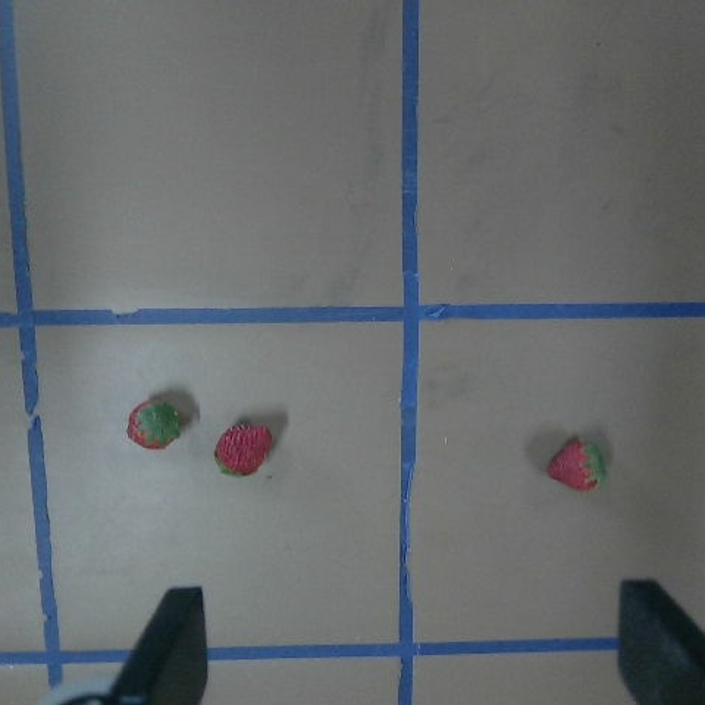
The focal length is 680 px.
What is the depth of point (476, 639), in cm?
48.1
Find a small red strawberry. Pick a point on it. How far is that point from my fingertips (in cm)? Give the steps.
Where the fingertips would meet: pixel (407, 600), depth ≈ 16.0 cm
Small red strawberry: pixel (577, 466), depth ≈ 43.6 cm
Ahead = object depth - fingertip depth = 43.6 - 16.0 = 27.6 cm
Right of the fingertips ≈ 13.0 cm
Down from the fingertips ≈ 1.3 cm
Total distance = √(ahead² + right² + down²) = √(27.6² + 13.0² + 1.3²) = 30.5 cm
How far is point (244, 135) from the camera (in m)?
0.417
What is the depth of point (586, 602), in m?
0.479
